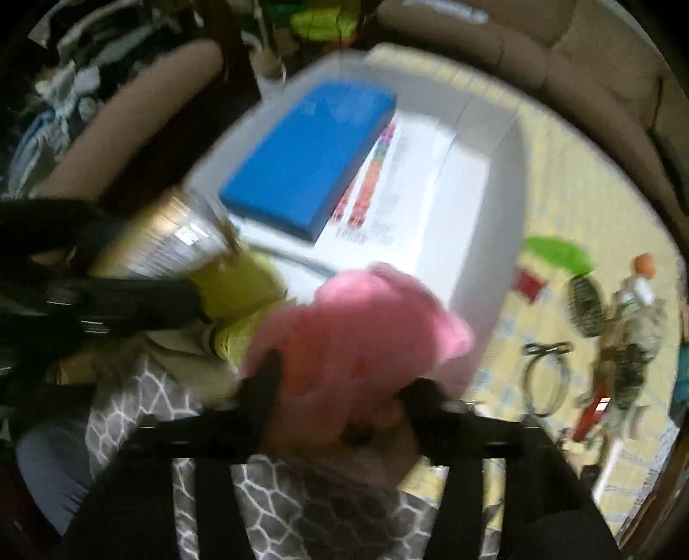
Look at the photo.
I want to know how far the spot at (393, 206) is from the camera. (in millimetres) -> Looks like 179mm.
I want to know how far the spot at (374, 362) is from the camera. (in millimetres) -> Looks like 87mm.
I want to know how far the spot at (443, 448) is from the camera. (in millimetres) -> Looks like 60mm.
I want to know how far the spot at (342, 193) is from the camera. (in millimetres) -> Looks like 178mm.
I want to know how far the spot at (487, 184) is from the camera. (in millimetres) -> Looks like 216mm.
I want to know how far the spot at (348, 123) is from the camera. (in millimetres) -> Looks like 175mm.
